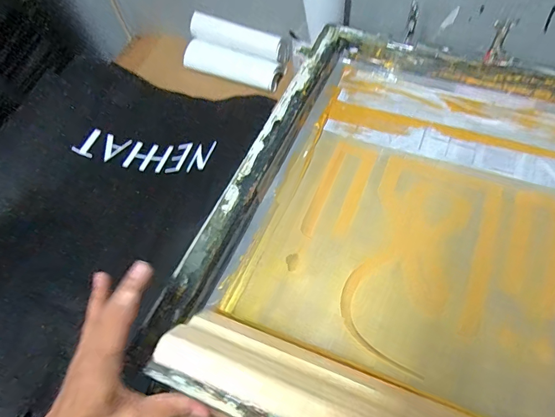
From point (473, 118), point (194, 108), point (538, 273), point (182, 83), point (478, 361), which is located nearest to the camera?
point (478, 361)

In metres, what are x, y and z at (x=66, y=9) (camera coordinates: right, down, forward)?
(-0.563, -0.530, 1.061)

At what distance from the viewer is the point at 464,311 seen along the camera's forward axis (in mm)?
406

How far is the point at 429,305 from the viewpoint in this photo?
41.3 cm

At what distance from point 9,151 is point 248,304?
0.835 meters

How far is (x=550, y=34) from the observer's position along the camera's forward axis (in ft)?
2.073

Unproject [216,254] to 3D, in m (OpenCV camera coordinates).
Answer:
(-0.064, 0.049, 0.419)

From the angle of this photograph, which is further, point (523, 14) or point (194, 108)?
point (194, 108)

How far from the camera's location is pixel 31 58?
0.930 m

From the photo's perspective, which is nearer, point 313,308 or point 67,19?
point 313,308

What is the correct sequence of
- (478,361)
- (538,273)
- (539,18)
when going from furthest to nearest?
1. (539,18)
2. (538,273)
3. (478,361)

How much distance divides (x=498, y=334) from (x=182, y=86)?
901 millimetres

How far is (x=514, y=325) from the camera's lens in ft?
1.297

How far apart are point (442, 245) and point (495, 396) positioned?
0.517 feet

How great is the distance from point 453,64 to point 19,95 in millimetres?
928

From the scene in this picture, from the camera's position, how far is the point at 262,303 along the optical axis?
1.399 feet

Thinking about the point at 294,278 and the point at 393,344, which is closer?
the point at 393,344

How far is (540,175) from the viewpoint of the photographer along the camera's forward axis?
498 mm

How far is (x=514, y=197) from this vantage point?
0.479 meters

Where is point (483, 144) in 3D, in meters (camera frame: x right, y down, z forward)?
(0.273, -0.085, 0.528)

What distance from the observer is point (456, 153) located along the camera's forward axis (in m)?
0.522

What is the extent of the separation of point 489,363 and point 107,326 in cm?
34.5

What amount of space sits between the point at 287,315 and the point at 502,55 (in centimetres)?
46.0
